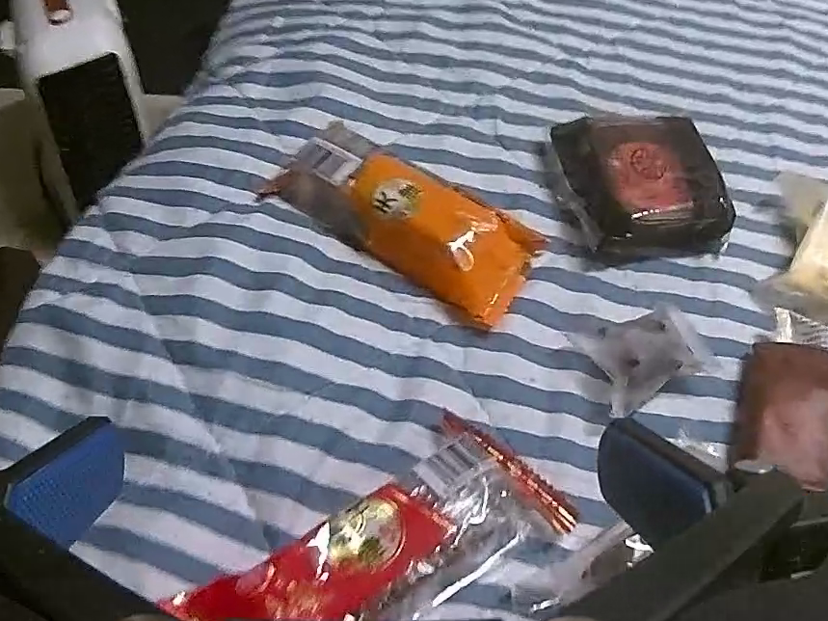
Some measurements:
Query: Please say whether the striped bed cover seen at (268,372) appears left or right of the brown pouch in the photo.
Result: Left.
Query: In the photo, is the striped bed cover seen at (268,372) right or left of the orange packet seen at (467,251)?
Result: Left.
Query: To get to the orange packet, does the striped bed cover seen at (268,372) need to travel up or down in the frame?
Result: Up.
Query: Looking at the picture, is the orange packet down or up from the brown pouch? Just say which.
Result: Up.
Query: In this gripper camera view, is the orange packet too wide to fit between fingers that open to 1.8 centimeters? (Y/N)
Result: Y.
